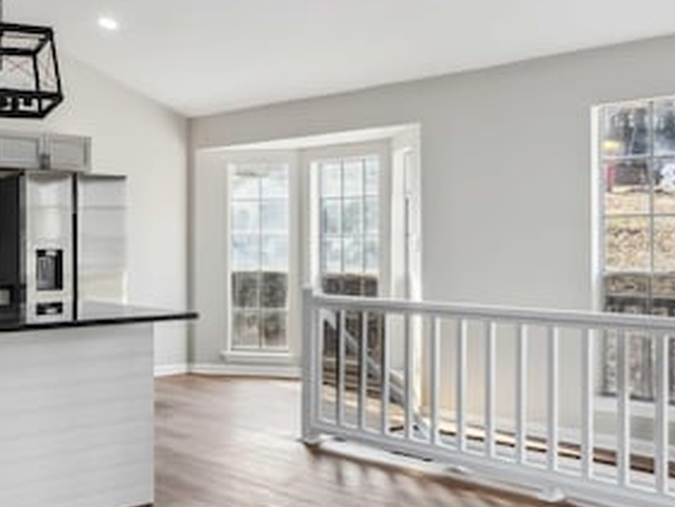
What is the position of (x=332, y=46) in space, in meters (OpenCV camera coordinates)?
(-0.06, -1.44, 6.47)

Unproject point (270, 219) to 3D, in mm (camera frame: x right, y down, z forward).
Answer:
(-648, -311, 8444)

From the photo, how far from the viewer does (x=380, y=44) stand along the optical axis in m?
6.30

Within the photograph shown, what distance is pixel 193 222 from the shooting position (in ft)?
28.0

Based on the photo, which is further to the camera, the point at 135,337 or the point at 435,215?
the point at 435,215

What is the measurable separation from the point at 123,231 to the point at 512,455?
3.77 meters

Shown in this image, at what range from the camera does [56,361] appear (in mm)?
3714

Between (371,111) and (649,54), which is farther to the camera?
(371,111)

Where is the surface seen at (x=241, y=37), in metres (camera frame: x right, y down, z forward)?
(-0.72, -1.57, 6.60)

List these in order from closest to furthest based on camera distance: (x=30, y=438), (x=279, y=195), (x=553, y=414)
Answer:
(x=30, y=438) → (x=553, y=414) → (x=279, y=195)

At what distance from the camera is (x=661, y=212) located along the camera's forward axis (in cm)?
570

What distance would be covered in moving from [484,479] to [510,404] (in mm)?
1618

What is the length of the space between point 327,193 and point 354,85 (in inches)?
53.7

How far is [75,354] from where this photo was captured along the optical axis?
3791 millimetres

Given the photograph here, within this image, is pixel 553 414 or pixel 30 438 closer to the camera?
pixel 30 438

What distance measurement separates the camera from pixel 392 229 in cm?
738

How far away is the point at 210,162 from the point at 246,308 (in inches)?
56.5

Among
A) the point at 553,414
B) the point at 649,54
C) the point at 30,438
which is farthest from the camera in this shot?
the point at 649,54

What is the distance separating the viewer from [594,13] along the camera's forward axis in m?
5.45

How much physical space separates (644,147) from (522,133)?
750 mm

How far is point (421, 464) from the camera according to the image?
4920 millimetres

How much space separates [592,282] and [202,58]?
11.1 feet

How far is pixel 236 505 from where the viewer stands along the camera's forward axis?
4.07 metres
